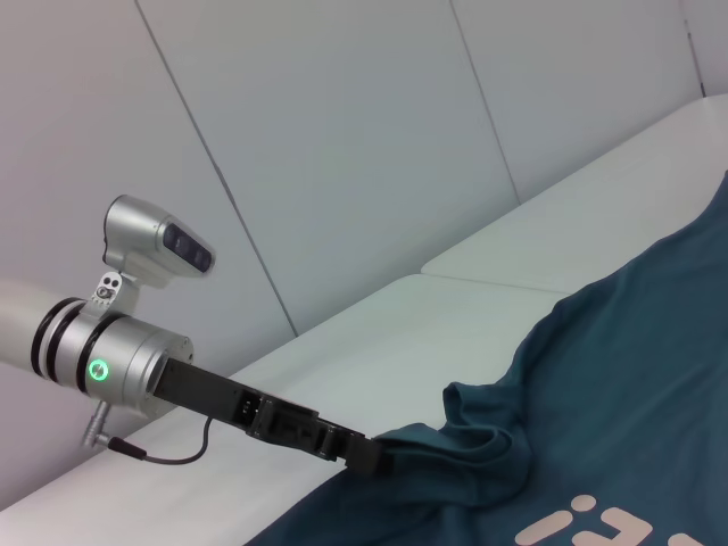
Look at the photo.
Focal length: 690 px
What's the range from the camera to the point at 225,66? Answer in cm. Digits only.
81.0
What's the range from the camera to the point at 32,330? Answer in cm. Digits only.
43.1
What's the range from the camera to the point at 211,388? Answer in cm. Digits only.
43.5
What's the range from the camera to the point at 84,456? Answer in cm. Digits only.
78.8
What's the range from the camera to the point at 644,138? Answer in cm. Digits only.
104.0
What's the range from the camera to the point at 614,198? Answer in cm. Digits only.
83.9
